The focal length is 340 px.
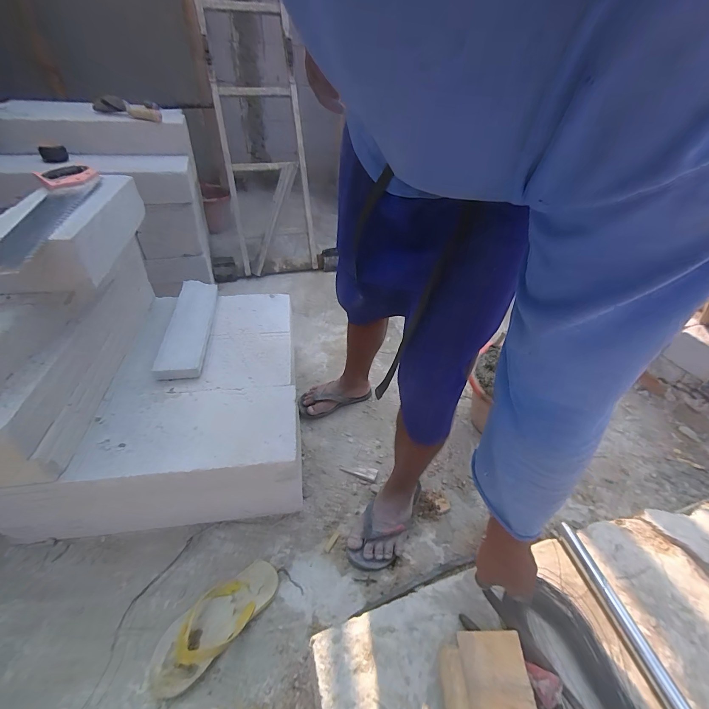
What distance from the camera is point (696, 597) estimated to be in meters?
0.54

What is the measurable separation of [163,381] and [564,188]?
83.9cm

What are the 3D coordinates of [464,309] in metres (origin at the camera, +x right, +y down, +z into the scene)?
(0.145, -0.059, 0.449)

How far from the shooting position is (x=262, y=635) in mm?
625

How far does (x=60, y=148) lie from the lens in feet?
3.65

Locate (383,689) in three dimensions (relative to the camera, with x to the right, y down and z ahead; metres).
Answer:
(0.037, 0.430, 0.435)

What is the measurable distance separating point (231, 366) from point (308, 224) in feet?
3.17

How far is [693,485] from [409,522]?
2.473 feet

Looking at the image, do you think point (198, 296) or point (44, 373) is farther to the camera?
point (198, 296)

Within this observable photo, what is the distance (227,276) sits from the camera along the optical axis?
59.72 inches

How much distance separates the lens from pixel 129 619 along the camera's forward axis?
633 millimetres

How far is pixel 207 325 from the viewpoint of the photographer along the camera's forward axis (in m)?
0.92

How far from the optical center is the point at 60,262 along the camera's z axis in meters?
0.56

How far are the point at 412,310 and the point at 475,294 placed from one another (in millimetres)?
103

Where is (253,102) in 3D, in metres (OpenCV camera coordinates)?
(-0.695, -1.734, 2.337)

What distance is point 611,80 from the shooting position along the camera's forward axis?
118mm

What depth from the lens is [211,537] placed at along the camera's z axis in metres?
0.74

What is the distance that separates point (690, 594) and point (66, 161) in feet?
6.17

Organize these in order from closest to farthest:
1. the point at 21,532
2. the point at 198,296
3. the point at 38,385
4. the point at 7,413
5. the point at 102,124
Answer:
the point at 7,413 → the point at 38,385 → the point at 21,532 → the point at 198,296 → the point at 102,124

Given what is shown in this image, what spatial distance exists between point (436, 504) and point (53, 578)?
0.82m

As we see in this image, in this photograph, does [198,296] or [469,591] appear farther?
[198,296]

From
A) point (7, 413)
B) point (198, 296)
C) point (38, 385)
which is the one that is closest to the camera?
point (7, 413)

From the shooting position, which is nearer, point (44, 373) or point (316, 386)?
point (44, 373)
